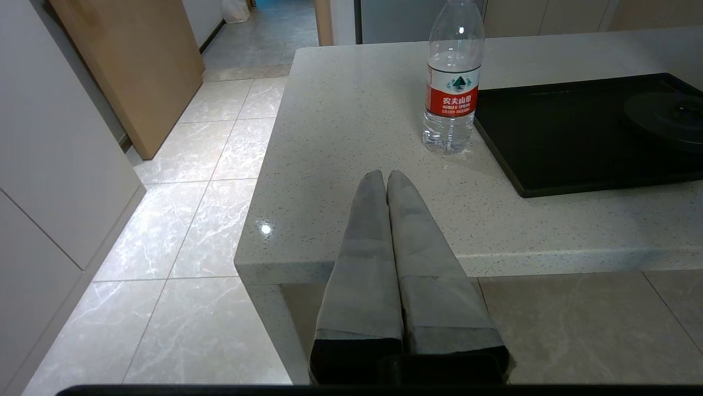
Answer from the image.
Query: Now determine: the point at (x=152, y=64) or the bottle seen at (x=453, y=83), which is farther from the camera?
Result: The point at (x=152, y=64)
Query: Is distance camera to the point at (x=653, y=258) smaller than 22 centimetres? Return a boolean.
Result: False
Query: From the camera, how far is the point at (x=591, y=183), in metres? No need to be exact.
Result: Around 0.43 metres
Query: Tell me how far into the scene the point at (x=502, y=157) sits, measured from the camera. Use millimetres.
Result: Around 466 millimetres
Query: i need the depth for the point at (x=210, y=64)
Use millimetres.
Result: Around 3448 millimetres
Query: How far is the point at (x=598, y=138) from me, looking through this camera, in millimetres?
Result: Around 507 millimetres
